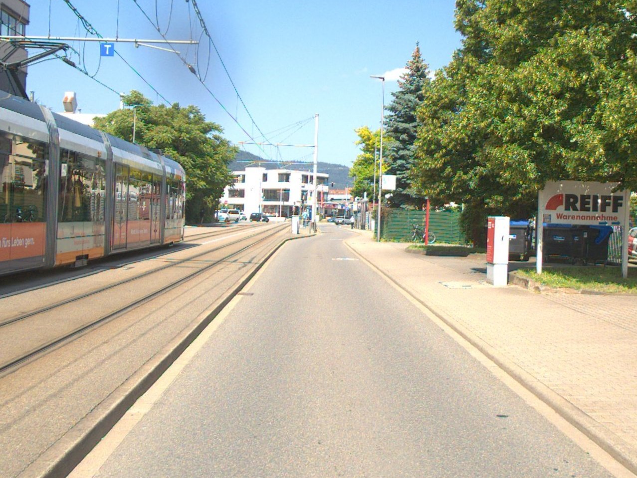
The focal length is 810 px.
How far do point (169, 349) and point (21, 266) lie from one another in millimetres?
7090

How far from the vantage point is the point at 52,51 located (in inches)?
746

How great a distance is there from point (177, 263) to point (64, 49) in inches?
237

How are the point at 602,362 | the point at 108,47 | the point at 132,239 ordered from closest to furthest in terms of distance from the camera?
the point at 602,362 < the point at 108,47 < the point at 132,239

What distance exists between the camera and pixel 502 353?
29.9 ft

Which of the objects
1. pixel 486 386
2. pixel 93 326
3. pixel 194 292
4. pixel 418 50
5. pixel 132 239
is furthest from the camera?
pixel 418 50

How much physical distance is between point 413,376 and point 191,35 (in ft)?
43.1

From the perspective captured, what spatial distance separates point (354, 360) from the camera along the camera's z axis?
8776mm

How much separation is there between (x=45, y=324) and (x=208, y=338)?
195 cm

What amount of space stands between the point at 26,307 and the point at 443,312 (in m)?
6.27

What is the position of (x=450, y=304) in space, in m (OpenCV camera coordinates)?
(2.31, 1.09, 14.12)

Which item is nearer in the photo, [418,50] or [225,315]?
[225,315]

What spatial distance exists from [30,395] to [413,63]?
169 ft

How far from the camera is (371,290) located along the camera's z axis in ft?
56.1

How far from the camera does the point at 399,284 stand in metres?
18.6

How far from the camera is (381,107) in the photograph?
4659 cm

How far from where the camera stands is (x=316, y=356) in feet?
29.5

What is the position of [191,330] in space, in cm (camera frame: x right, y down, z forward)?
(-156, 106, 996)

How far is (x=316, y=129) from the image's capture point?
237 feet

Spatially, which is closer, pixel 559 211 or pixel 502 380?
pixel 502 380

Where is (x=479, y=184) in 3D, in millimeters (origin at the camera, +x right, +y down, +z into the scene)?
(6006, -1941, 29873)

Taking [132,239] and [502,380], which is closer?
[502,380]

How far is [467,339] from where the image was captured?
1057 centimetres
